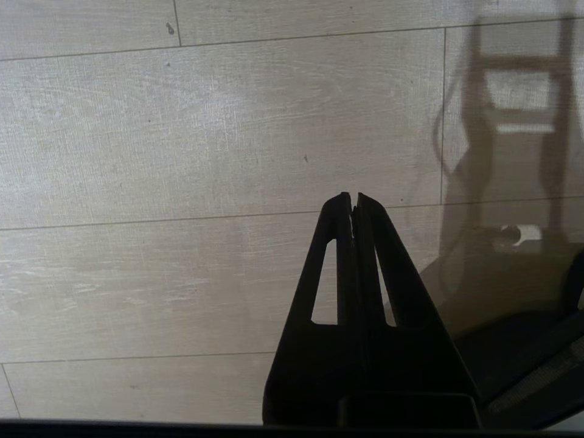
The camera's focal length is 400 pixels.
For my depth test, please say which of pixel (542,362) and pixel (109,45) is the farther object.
pixel (109,45)
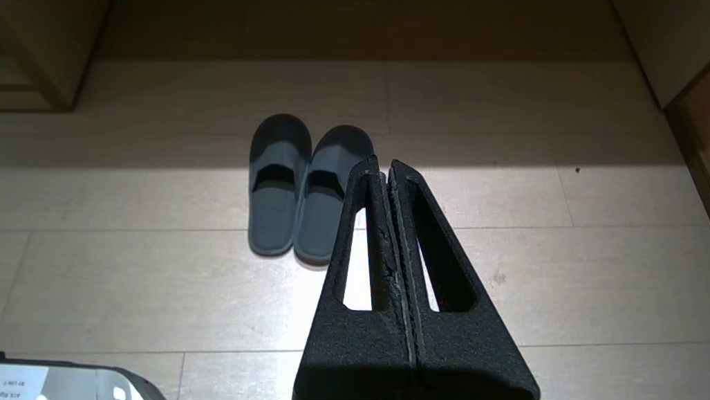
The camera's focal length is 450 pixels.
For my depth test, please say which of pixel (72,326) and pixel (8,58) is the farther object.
pixel (8,58)
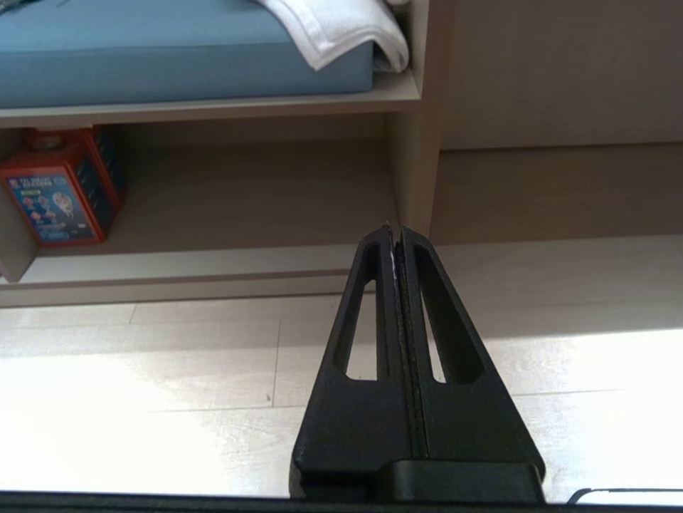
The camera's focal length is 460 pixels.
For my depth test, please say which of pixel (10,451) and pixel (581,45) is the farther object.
pixel (581,45)
